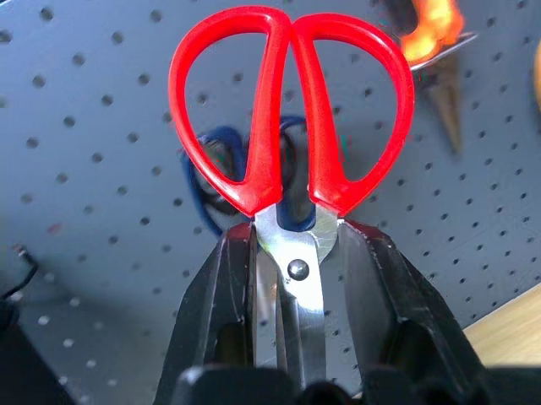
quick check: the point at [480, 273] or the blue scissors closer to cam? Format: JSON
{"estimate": "blue scissors"}
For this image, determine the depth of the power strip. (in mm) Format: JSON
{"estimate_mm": null}
